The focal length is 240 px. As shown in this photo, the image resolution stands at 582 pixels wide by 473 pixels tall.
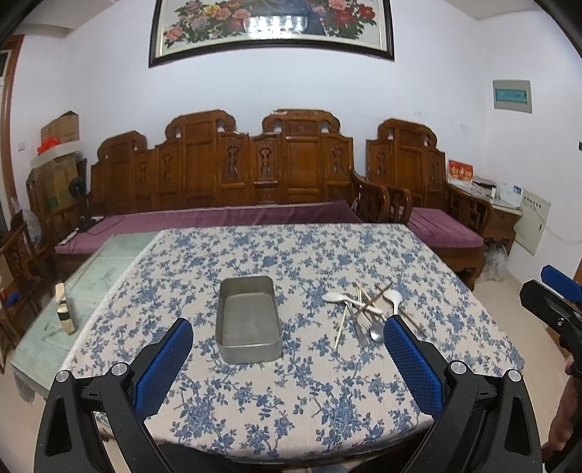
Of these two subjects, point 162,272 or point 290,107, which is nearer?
point 162,272

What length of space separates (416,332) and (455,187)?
5.064 feet

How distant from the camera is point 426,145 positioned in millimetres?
1510

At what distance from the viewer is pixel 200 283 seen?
0.60 m

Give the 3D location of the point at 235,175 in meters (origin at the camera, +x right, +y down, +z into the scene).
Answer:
(-0.367, -0.412, 1.514)

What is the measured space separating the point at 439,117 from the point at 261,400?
6.807 feet

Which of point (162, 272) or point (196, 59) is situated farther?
point (196, 59)

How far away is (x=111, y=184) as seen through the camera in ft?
4.76

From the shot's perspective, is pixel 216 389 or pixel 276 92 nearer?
pixel 216 389

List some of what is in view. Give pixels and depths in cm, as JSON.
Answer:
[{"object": "wooden bench", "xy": [227, 176], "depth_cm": 151.1}, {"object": "table", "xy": [250, 413], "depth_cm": 29.0}, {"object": "metal tray", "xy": [248, 323], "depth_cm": 47.3}]

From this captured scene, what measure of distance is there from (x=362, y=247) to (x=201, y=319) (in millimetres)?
571

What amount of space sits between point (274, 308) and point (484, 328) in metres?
0.54

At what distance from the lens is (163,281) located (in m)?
0.60

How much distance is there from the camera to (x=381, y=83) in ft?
4.47

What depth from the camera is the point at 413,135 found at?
4.870ft

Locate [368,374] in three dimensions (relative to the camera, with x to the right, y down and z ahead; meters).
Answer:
(0.142, 0.248, 0.356)

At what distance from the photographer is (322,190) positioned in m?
1.56

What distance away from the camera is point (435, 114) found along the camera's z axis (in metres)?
1.43
